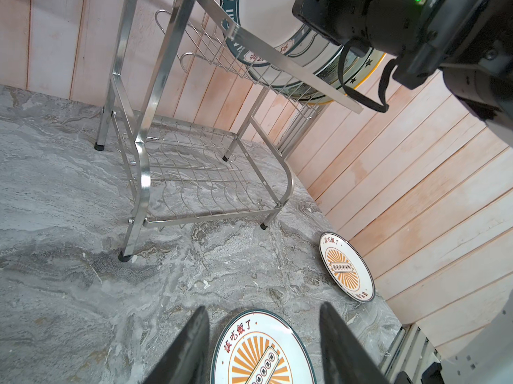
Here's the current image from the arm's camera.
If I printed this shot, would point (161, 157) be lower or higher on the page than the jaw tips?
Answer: Higher.
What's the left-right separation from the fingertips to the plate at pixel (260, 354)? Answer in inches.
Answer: Left 0.3 inches.
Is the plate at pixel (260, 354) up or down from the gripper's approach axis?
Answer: Down.
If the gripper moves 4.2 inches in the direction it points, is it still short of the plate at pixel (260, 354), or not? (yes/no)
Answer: Yes.
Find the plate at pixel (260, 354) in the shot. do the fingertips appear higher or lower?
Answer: Higher.
